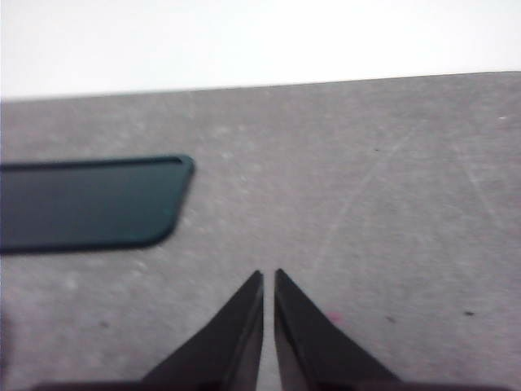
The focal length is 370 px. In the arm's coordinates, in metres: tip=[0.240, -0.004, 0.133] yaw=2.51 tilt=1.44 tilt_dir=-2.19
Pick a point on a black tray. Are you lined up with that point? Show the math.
Black tray: at (89, 203)
Spot straight below the gripper: below the image
Offset right in the image ≈ -0.193 m
Offset up in the image ≈ 0.235 m
Image right, in the arm's axes = (cos(yaw), sin(yaw)) = (cos(2.51), sin(2.51)) = (-0.807, 0.590)
Image up, in the arm's axes = (-sin(yaw), cos(yaw)) = (-0.590, -0.807)
Move = offset right × image right + offset up × image up = -0.193 × (-0.807, 0.590) + 0.235 × (-0.590, -0.807) = (0.017, -0.304) m
Target = tip + move = (0.240, -0.004) + (0.017, -0.304) = (0.257, -0.308) m
Length of the move = √(0.017² + (-0.304)²) = 0.304 m
Lined up (within 0.02 m)? 0.304 ≥ 0.02, so no
